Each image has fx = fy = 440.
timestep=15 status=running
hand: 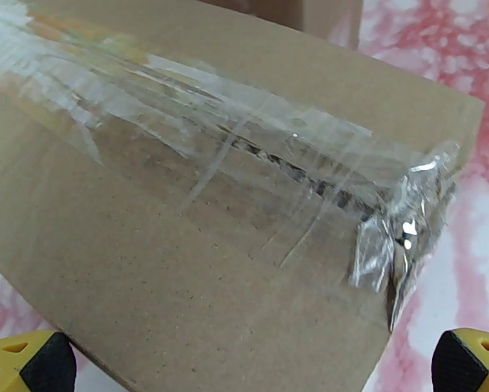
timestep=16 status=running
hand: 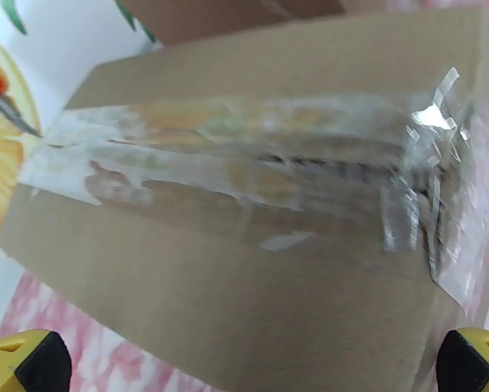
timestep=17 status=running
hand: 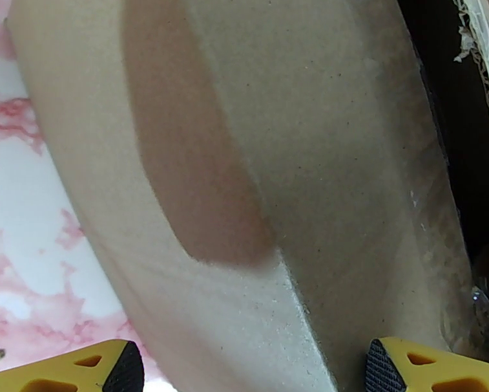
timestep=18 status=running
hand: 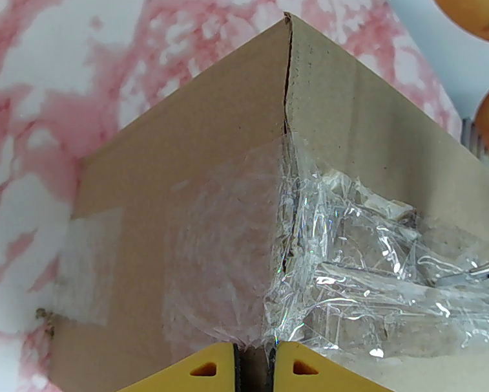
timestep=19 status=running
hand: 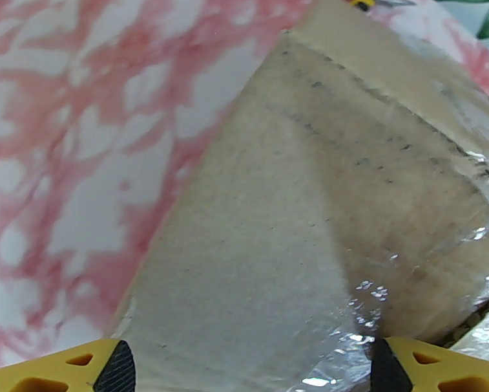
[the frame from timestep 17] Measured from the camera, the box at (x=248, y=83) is 3 inches away.
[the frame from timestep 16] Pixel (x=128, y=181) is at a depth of 7 inches.
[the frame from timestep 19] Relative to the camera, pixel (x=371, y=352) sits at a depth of 4 inches.
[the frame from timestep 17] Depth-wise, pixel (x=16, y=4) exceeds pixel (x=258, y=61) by 3 inches.
